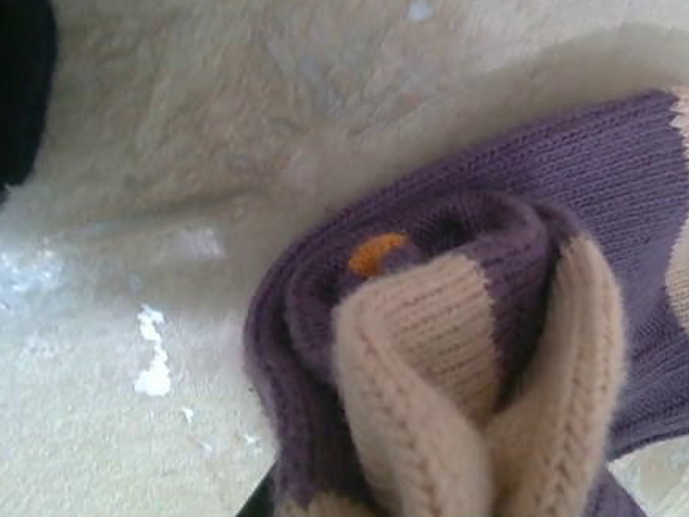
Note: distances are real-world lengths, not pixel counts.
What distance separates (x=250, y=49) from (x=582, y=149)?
0.170 ft

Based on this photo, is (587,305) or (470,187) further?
(470,187)

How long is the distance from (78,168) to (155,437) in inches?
2.12

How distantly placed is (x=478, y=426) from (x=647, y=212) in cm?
5.0

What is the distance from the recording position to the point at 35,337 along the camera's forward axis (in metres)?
0.099

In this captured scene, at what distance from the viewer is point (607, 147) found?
92 mm

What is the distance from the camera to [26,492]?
115mm

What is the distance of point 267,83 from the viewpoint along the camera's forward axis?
8.8 centimetres

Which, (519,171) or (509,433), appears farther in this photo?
(519,171)

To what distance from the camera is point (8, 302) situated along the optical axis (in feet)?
0.312

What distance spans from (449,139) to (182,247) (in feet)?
0.152

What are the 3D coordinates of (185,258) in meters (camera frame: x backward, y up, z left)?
(-0.099, 0.000, 0.025)

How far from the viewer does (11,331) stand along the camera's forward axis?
9.8 centimetres

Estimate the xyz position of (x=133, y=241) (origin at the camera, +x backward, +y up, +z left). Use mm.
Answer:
(-95, 3, 32)

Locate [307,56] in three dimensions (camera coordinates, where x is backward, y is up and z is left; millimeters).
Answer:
(-87, 29, 5)

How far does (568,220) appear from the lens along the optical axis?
0.079m

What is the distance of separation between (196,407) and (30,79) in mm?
68

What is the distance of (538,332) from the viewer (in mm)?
74

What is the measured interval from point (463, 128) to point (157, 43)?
0.161ft

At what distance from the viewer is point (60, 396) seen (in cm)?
10.7
